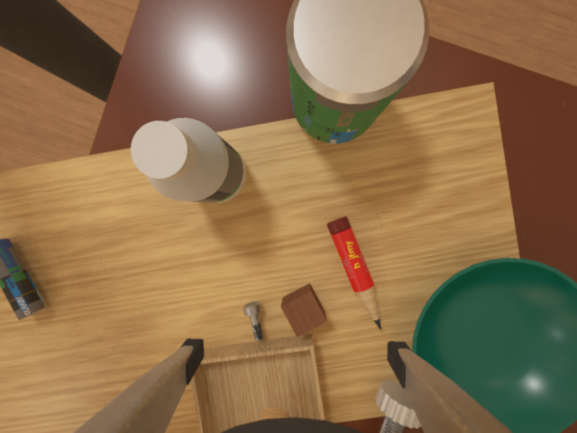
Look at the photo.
Input: Advance the TCP 2 in along its approach direction: would it remain short of the bolt located at [254, 318]? True or false?
Output: True
Input: Advance the TCP 0.5 in along its approach direction: would it remain short of the can located at [351, 61]? True or false?
Output: True
Input: Advance the TCP 3 in along its approach direction: would it remain short of the tray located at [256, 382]? True or false?
Output: True
Input: Advance the TCP 9.3 in along its approach direction: would it remain short of the bowl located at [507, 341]? True or false?
Output: False
Input: Advance the TCP 3 in along its approach direction: would it remain short of the spot at pixel [245, 261]? True or false?
Output: True
Input: Advance the TCP 9 in along its approach direction: would it remain short of the battery? True or false?
Output: False
